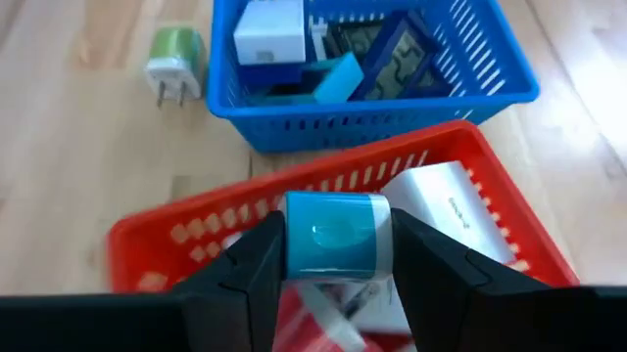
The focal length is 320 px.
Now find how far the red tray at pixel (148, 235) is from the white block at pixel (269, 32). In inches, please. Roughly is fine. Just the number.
4
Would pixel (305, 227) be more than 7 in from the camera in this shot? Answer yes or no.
No
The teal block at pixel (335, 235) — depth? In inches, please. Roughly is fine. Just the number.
4
